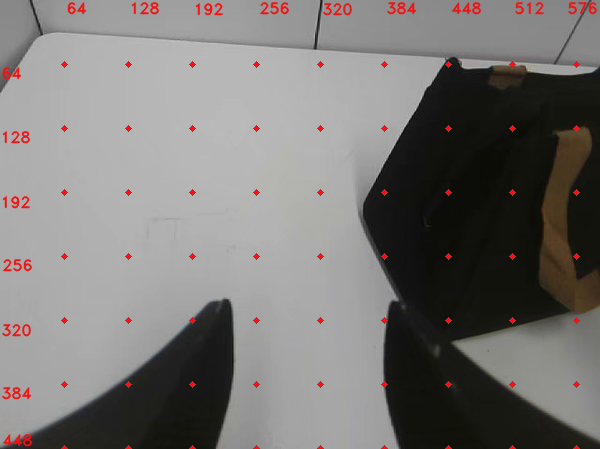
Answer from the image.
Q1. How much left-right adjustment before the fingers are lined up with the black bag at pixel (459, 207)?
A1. I'd say 113mm right.

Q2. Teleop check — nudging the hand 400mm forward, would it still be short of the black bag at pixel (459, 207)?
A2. no

